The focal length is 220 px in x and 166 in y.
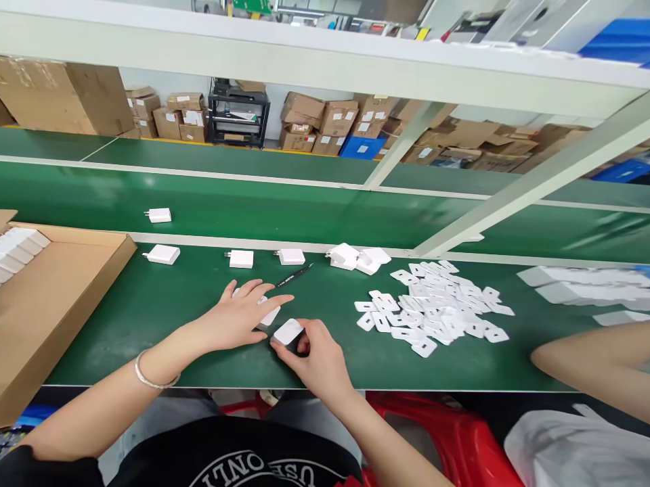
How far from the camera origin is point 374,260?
57.0 centimetres

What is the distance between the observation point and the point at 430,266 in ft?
2.246

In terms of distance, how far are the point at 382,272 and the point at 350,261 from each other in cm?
9.6

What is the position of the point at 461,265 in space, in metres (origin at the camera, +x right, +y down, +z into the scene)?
(0.350, 0.082, 0.744)

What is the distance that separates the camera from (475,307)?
617 mm

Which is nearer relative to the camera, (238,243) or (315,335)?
(315,335)

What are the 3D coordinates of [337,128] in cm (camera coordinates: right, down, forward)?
(12.2, -179.3, 274.2)

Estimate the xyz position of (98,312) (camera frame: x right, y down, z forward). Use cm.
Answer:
(-39.6, 16.7, 28.0)

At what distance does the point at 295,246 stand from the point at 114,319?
416mm

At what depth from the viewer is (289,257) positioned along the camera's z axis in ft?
1.665

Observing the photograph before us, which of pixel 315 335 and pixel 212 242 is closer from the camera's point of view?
pixel 315 335

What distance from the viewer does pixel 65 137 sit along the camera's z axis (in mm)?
658

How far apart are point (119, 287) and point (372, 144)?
3468mm

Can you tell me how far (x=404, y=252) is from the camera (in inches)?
27.28

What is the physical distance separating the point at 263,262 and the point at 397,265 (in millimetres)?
351

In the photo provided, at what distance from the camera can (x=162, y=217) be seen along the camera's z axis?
472 mm

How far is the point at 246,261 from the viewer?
1.503ft

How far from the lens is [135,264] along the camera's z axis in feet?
1.208

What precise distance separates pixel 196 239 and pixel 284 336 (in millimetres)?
320

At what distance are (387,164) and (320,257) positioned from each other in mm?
579
